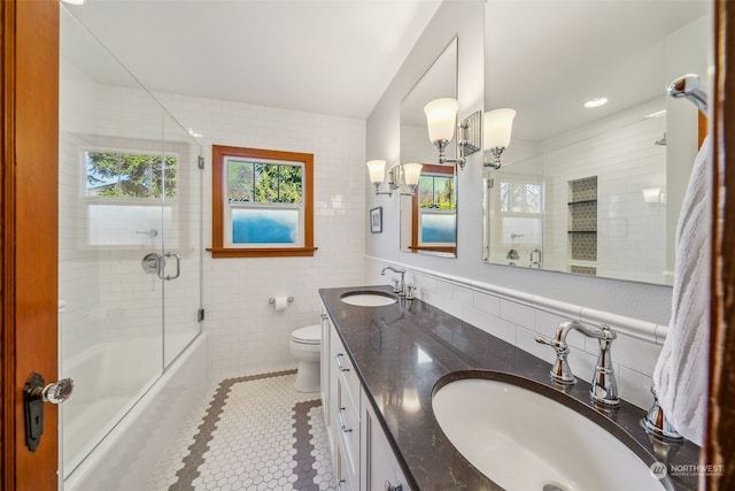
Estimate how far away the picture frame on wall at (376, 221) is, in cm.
249.5
